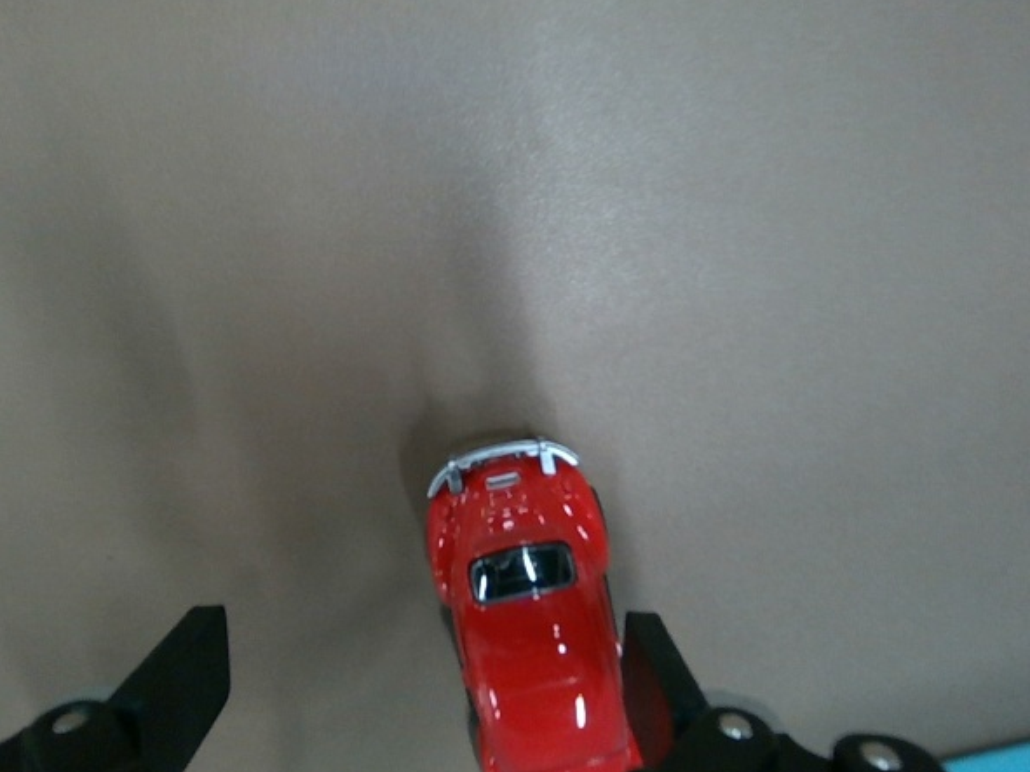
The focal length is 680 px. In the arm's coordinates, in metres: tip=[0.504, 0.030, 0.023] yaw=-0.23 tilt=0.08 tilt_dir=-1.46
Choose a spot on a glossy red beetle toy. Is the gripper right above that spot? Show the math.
Glossy red beetle toy: at (516, 537)
Where the gripper would land: (434, 582)
Offset right in the picture ≈ 0.020 m
Offset up in the picture ≈ 0.026 m
Picture right, in the arm's axes = (cos(yaw), sin(yaw)) = (cos(-0.23), sin(-0.23)) = (0.974, -0.228)
Picture up, in the arm's axes = (-sin(yaw), cos(yaw)) = (0.228, 0.974)
Move = offset right × picture right + offset up × picture up = 0.020 × (0.974, -0.228) + 0.026 × (0.228, 0.974) = (0.025, 0.021) m
New position = tip + move = (0.504, 0.030) + (0.025, 0.021) = (0.529, 0.051) m
Distance to move = √(0.025² + 0.021²) = 0.033 m
Lined up (within 0.02 m)? 0.033 ≥ 0.02, so no
